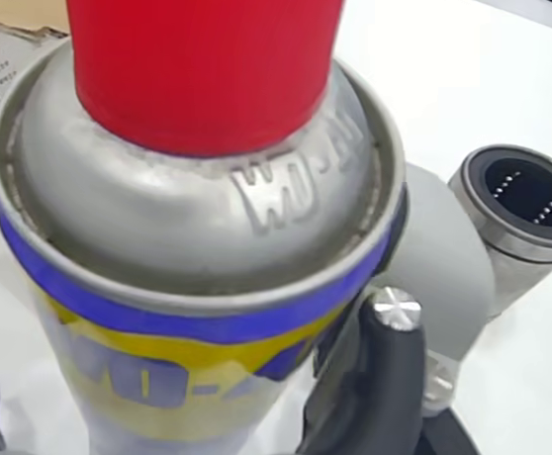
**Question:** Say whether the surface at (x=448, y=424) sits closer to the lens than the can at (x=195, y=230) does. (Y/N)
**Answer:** N

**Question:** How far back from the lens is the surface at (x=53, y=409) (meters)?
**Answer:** Close to 0.183 m.

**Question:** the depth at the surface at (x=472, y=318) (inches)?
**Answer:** The camera is 3.6 in from the surface at (x=472, y=318).

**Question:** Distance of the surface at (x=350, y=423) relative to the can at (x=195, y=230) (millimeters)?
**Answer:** Roughly 37 mm in a straight line.

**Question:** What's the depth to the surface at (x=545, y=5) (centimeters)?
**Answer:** Depth: 196.0 cm.

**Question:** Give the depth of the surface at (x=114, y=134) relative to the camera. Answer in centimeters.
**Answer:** It's about 6.1 cm away.

